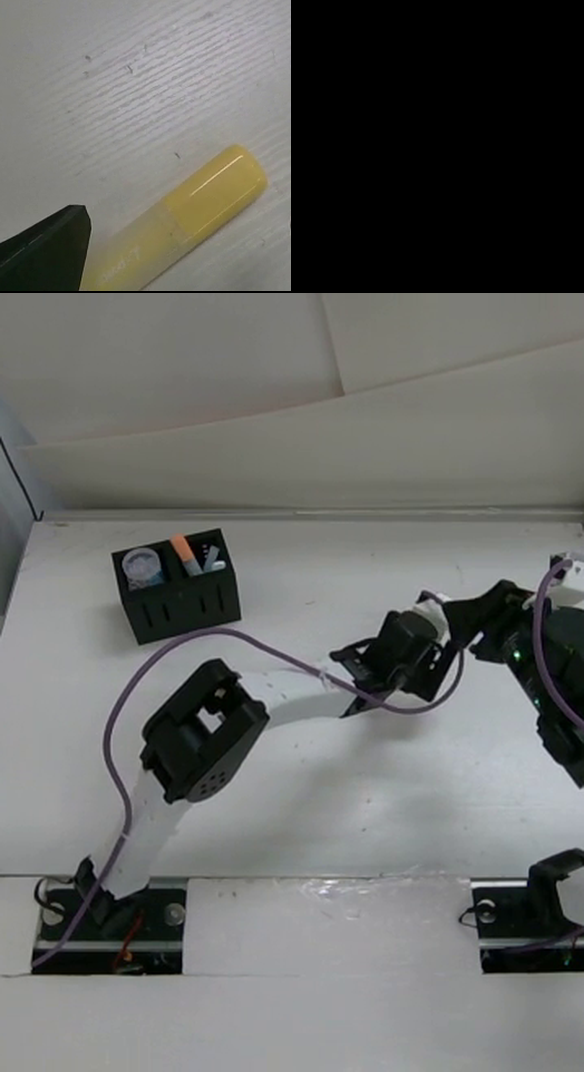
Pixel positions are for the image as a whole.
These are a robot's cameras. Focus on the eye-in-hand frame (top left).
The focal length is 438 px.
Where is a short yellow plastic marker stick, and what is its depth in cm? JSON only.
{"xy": [209, 195], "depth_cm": 18.1}
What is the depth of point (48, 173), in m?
0.18
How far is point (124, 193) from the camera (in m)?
0.19
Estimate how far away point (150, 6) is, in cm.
19.6
